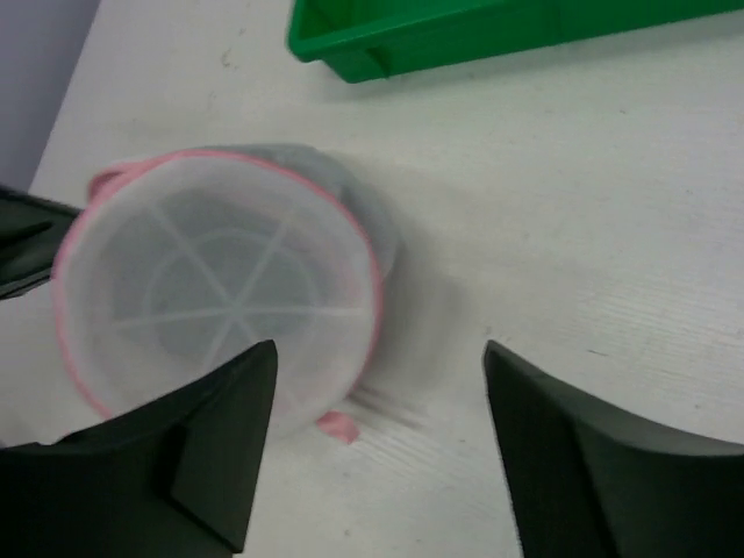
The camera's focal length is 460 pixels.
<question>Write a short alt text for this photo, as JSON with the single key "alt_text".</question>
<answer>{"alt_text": "Black gripper fingers near a clear round plastic item with a pink rim, with a green tray behind it on a pale surface"}</answer>
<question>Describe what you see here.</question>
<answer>A clear, round plastic item with a pink rim and spoke-like lines sits on a pale surface near a green tray, with black gripper fingers in the foreground.</answer>
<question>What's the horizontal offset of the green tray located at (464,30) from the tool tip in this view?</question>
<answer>2.2 inches right</answer>
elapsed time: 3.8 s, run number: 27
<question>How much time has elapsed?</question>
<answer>3.8 s</answer>
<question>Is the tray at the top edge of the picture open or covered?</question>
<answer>The tray is open, with its inside partly visible.</answer>
